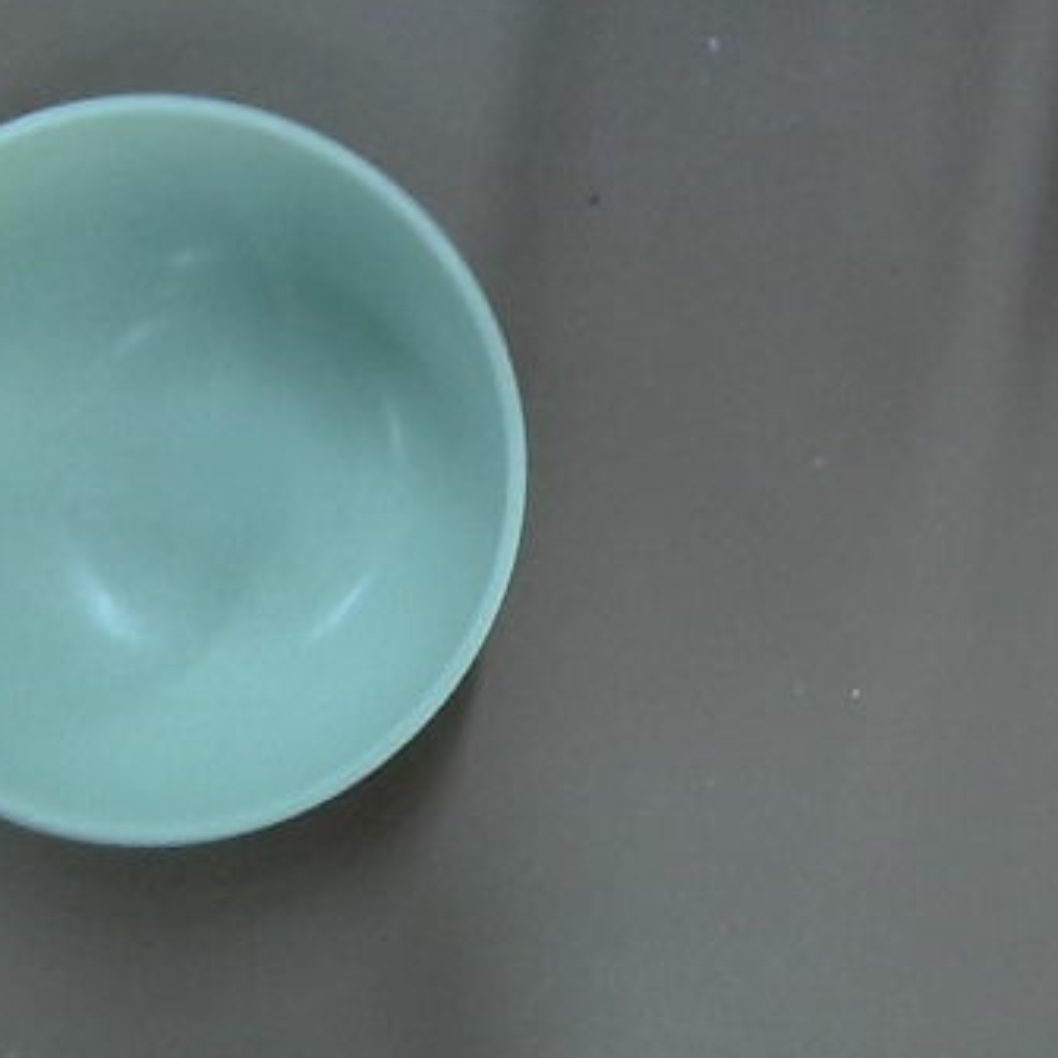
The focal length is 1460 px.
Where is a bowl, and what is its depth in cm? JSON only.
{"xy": [149, 448], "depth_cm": 31.5}
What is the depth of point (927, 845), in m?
0.331
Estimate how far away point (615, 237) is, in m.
0.327
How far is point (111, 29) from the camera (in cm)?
32.1
